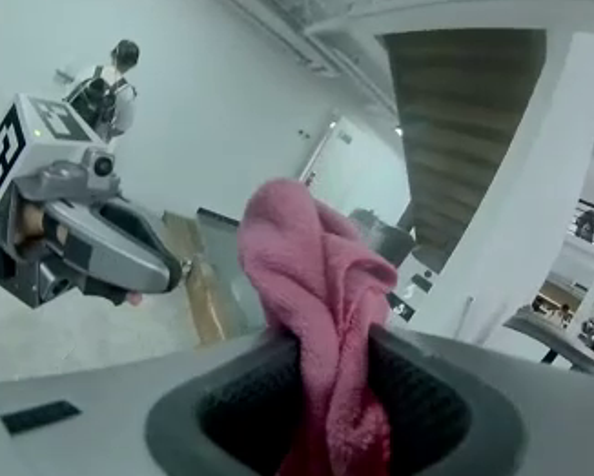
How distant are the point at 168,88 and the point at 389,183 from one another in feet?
12.202

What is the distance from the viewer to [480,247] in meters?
0.966

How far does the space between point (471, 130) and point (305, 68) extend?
220.5 cm

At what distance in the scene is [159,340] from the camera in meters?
1.869

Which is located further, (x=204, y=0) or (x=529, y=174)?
(x=204, y=0)

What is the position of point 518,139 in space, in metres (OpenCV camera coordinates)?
(0.945, -0.397, 0.899)

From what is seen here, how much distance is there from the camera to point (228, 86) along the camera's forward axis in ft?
9.147

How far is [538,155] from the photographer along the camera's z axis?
88.5 centimetres

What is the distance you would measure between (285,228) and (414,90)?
2599mm

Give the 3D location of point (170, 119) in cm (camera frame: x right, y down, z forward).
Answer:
(-138.9, -122.1, 268.4)

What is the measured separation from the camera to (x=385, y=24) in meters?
1.606

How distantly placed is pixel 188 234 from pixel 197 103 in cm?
143.0

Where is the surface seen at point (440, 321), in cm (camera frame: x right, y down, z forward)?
(58.2, 36.6, 104.9)

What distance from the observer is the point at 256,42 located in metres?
2.649

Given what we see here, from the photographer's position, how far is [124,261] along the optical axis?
6.70 inches

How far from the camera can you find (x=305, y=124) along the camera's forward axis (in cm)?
345.5

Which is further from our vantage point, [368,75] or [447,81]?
[368,75]

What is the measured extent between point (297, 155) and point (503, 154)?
8.377ft

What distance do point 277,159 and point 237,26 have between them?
66.56 inches

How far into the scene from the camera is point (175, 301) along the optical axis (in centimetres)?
229.1

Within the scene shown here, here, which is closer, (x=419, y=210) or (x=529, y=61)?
(x=529, y=61)

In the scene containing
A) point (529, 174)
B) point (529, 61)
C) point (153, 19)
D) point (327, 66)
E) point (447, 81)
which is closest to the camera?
point (529, 174)

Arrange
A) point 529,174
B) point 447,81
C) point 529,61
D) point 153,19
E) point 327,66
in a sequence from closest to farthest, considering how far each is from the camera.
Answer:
point 529,174 < point 529,61 < point 447,81 < point 153,19 < point 327,66
